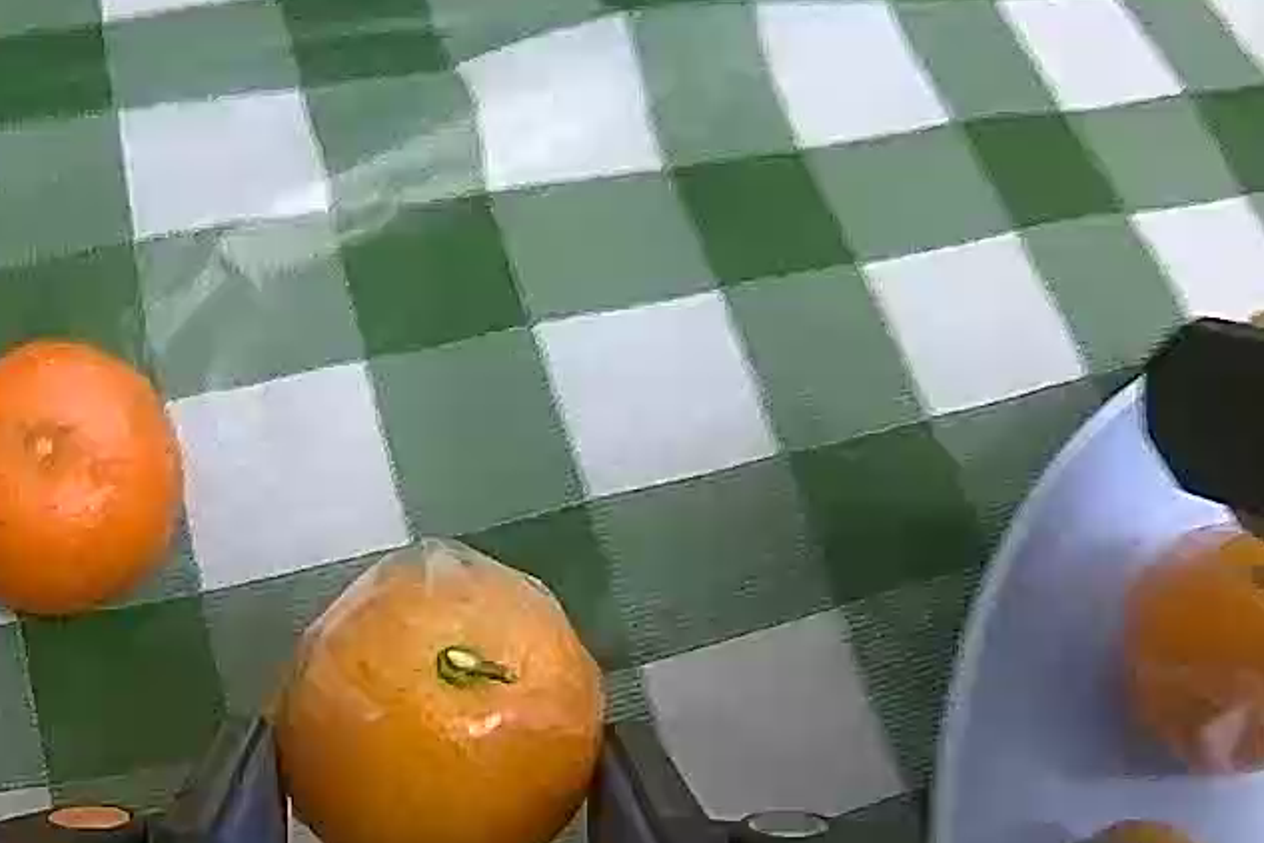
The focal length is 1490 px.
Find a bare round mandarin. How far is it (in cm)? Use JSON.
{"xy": [52, 478], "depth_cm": 20.1}
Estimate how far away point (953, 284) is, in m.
0.258
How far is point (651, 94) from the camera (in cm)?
27.2
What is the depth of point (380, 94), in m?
0.267
